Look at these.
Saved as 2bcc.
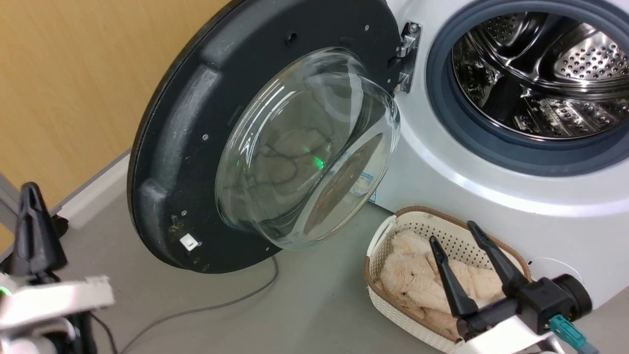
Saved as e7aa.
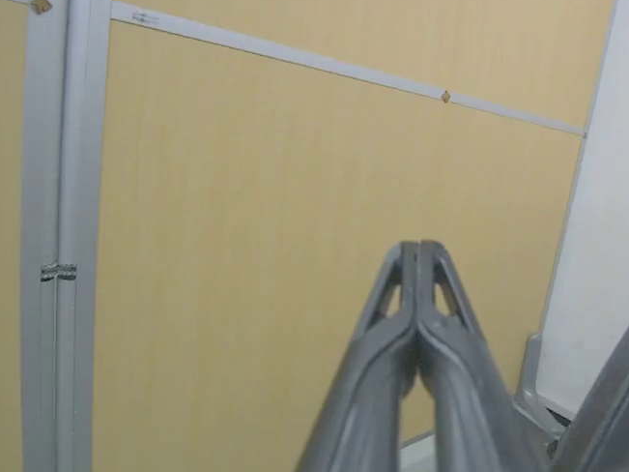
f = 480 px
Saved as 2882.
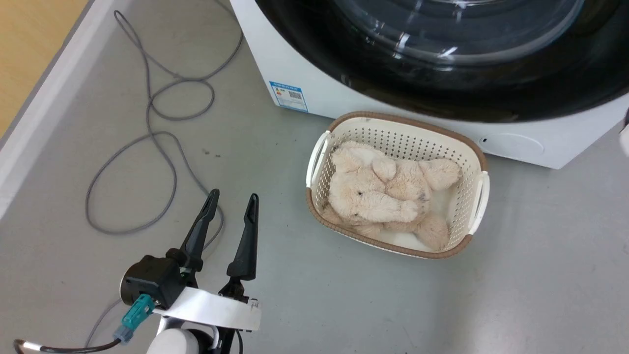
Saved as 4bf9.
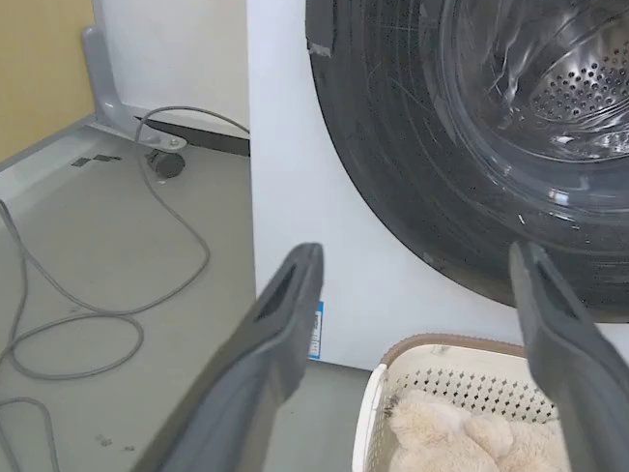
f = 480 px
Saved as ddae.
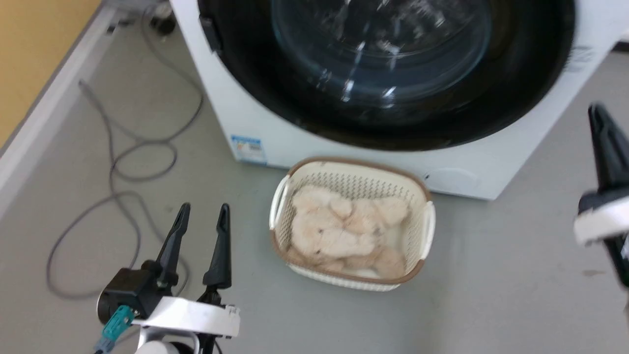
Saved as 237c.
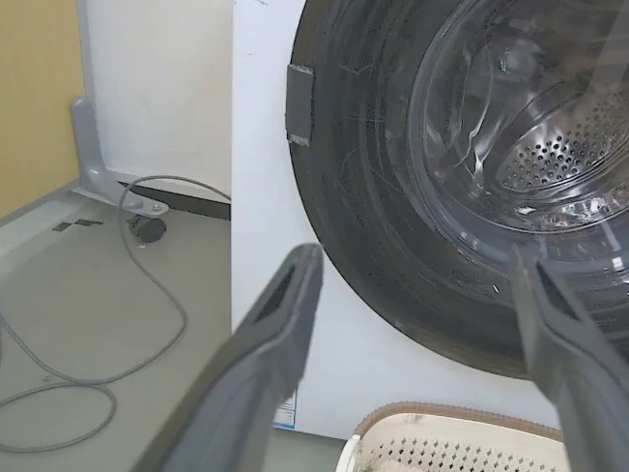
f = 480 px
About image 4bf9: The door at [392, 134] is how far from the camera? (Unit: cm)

~39.7 centimeters

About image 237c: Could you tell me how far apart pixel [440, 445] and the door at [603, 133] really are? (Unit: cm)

~38.8 centimeters

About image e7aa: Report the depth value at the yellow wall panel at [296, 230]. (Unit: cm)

~70.2 centimeters

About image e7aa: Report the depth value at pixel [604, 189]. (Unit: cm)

~99.2 centimeters

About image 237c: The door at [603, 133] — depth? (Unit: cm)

~41.1 centimeters

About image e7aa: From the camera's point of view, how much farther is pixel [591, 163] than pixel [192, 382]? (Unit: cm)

~32.3 centimeters

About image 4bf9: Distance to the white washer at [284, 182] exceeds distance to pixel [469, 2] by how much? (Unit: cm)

~12.4 centimeters

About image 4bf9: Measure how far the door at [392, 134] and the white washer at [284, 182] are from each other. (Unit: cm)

~13.2 centimeters

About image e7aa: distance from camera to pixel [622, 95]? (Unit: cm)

~94.0 centimeters

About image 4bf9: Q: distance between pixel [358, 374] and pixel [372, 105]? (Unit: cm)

~40.5 centimeters

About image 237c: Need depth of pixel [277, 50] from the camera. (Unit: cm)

~40.2 centimeters

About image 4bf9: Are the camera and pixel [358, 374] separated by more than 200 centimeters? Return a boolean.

False

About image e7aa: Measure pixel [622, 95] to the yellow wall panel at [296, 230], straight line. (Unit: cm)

~80.8 centimeters

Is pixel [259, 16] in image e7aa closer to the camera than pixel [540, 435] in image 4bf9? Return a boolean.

False

